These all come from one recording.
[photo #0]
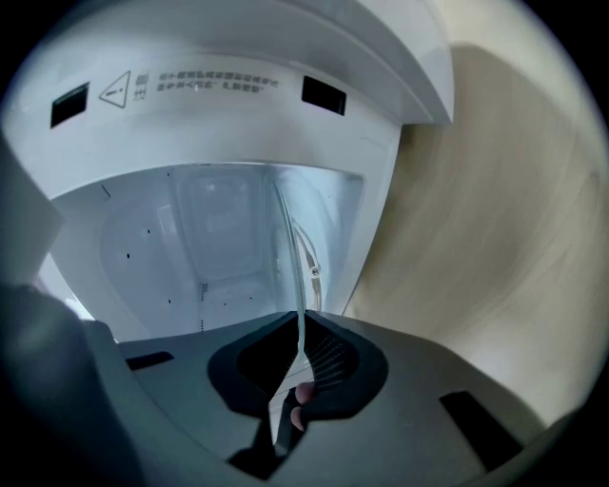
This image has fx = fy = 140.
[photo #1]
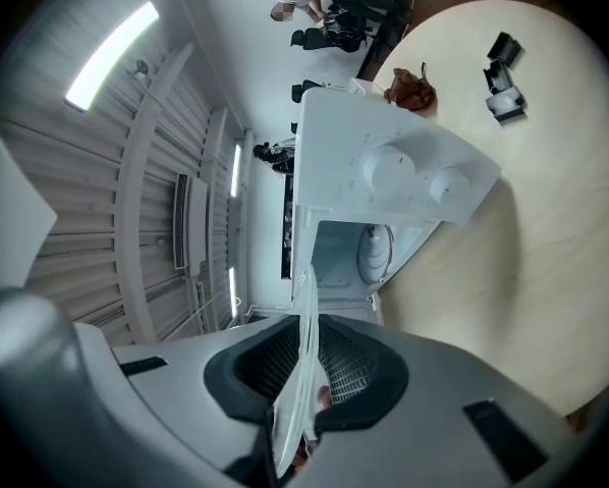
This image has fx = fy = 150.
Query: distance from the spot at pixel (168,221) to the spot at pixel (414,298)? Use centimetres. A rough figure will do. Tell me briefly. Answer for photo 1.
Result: Close to 296 centimeters.
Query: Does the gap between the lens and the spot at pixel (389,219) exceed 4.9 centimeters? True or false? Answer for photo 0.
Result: True.
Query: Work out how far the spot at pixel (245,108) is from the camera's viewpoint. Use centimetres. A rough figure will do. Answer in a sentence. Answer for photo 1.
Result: That's 263 centimeters.
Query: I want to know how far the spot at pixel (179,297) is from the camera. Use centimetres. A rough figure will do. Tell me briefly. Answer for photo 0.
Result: Looks like 22 centimeters.
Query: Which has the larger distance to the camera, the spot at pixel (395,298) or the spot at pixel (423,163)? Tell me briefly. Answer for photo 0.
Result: Probably the spot at pixel (395,298).
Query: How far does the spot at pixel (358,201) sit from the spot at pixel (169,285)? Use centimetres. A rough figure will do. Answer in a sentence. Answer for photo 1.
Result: I'd say 299 centimeters.
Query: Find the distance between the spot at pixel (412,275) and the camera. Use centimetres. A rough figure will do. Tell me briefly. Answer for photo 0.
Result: Looks like 10 centimeters.
